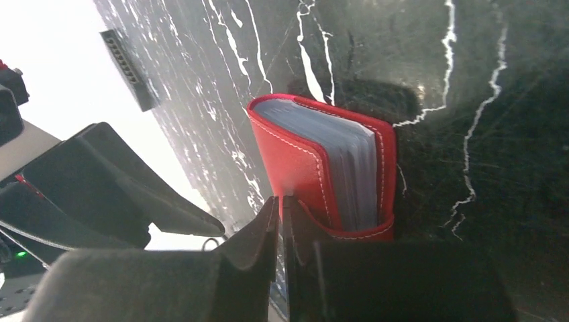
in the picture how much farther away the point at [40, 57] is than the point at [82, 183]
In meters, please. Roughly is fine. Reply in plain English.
The point at [40, 57] is farther by 0.48 m.

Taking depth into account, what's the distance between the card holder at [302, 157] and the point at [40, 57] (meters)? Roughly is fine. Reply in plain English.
Best guess: 0.85 m.

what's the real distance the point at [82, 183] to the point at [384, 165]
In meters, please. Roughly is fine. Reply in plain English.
roughly 0.20 m

